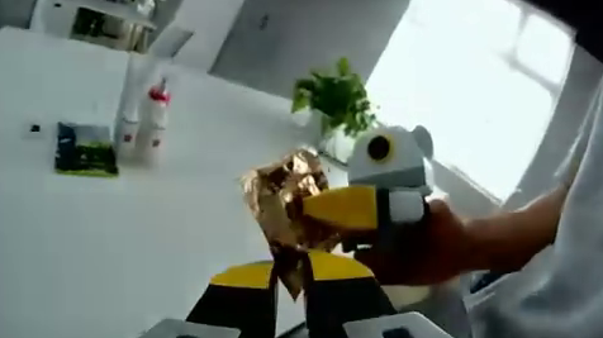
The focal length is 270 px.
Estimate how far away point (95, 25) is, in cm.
289.9
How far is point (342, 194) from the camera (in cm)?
13.4
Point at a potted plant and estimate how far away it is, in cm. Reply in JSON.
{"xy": [336, 99], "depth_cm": 116.3}
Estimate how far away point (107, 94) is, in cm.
57.6
